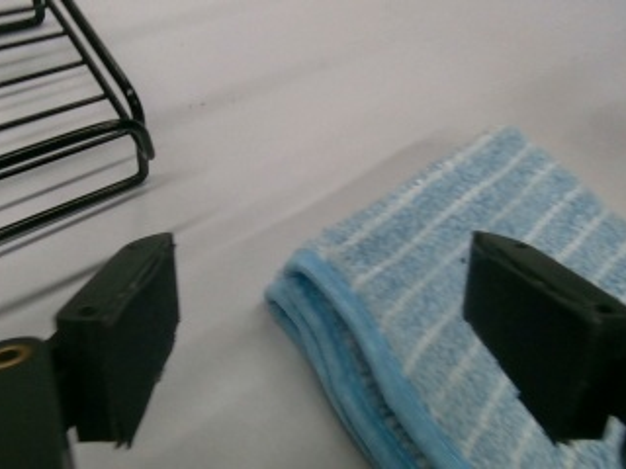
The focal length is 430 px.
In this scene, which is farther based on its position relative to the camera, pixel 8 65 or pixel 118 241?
pixel 8 65

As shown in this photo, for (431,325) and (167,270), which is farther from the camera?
(431,325)

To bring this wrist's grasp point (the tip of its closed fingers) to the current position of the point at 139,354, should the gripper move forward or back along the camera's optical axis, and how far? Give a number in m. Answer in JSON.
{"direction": "back", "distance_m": 0.042}

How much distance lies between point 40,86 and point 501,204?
0.707ft

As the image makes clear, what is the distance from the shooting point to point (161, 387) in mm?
135

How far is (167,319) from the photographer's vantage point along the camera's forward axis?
8.6 centimetres

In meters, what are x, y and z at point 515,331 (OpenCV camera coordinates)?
(0.040, 0.019, 0.088)

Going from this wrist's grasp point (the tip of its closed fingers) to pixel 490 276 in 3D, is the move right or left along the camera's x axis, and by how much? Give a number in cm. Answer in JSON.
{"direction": "right", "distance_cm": 3.8}

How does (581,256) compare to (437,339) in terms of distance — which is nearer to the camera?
(437,339)

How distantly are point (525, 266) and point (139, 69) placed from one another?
0.623 feet

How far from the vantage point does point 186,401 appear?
0.135m

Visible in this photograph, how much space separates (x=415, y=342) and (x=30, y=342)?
13.5 centimetres

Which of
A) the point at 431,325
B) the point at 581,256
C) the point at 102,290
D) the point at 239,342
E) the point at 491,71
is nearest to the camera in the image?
the point at 102,290

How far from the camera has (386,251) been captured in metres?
0.173

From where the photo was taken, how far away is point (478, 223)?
192mm

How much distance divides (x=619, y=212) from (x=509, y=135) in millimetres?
71

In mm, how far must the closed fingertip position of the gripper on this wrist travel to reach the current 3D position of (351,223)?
65

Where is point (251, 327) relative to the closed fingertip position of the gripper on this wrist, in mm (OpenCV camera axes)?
(-23, 26, 39)

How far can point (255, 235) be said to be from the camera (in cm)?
17.1

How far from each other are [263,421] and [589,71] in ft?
0.998

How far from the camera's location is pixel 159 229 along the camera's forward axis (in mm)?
162

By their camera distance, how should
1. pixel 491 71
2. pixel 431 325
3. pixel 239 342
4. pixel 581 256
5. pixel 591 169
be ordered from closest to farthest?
pixel 239 342 < pixel 431 325 < pixel 581 256 < pixel 591 169 < pixel 491 71

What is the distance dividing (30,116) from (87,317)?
0.508 feet

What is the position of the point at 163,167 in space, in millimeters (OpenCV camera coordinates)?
(-64, -29, 176)

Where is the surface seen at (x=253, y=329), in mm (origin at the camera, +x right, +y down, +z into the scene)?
(-22, 34, 153)

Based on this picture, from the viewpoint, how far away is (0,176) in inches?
6.11

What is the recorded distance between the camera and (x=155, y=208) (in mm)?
166
